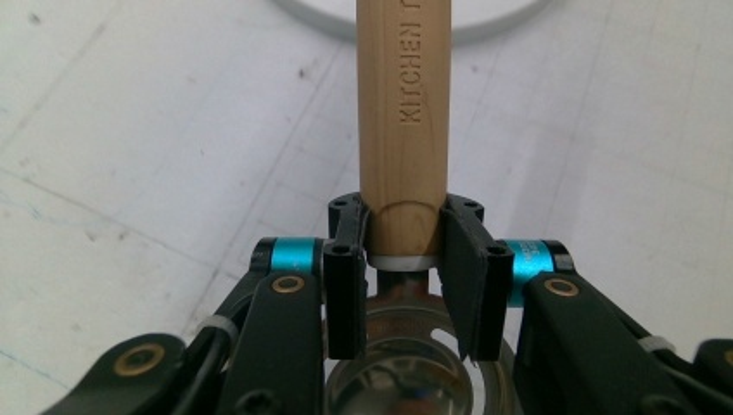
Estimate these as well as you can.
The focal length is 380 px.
### which is nearer, the spot at (19, 261) or the spot at (299, 268)
Tell me briefly.
the spot at (299, 268)

### Tell me how far into the scene the spot at (149, 33) sits, measured from the camera. Tell me briefly.
About 7.9 inches from the camera.

### Estimate, in the real 3D scene, the distance from the spot at (19, 261) to the wooden-handled strainer @ (401, 113). Tell me briefly.
About 7.1 inches, straight-line.

### What's the camera depth reading for the wooden-handled strainer @ (401, 113)? Answer in a sentence.
It's 3.6 inches away.

### Let me know the depth of the spot at (566, 367). Answer in a sentence.
It's about 2.2 inches away.

